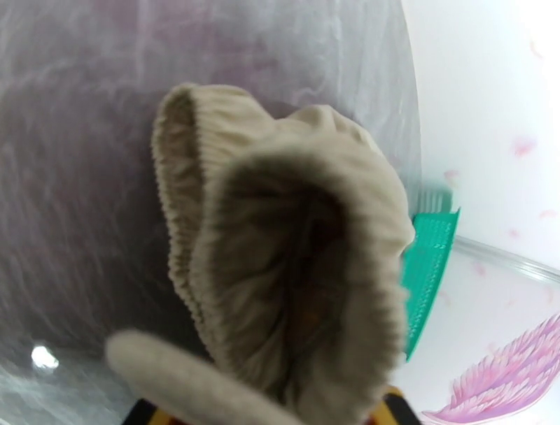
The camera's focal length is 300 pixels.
Prompt: Which sits in front relative to the camera, the point at 400,29 or the point at 302,399?
Response: The point at 302,399, by the look of it.

Prompt: Estimate depth: the point at 468,94.
Response: The depth is 324 millimetres.

Prompt: Between the point at 390,46 and the point at 78,111, which is nearer the lens?
Response: Pretty sure it's the point at 78,111.

Prompt: Distance of the point at 162,57 from the lens?
Response: 75 millimetres from the camera.

Prompt: i need the depth for the point at 290,87
Response: About 130 millimetres.

Prompt: dist the point at 400,29 to the point at 290,87?
Response: They're about 244 millimetres apart.

